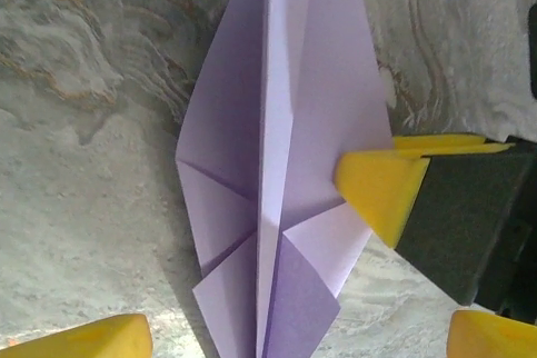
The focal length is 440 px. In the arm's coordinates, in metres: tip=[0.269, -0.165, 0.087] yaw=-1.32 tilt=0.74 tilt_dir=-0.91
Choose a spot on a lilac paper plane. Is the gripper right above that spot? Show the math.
Lilac paper plane: at (287, 234)
Where the gripper would land: (159, 247)
Gap right in the picture ≈ 0.052 m
Gap up in the picture ≈ -0.005 m (measured parallel to the ground, though from here the point appears above the landing spot)
Picture right, in the arm's axes = (cos(yaw), sin(yaw)) = (cos(-1.32), sin(-1.32)) = (0.248, -0.969)
Picture up, in the arm's axes = (-sin(yaw), cos(yaw)) = (0.969, 0.248)
Move = gap right · picture right + gap up · picture up = 0.052 · (0.248, -0.969) + (-0.005) · (0.969, 0.248) = (0.008, -0.052) m
Goal = tip + move = (0.269, -0.165) + (0.008, -0.052) = (0.277, -0.217) m
Length of the move = √(0.008² + (-0.052)²) = 0.053 m
Lined up (within 0.02 m)? 0.053 ≥ 0.02, so no
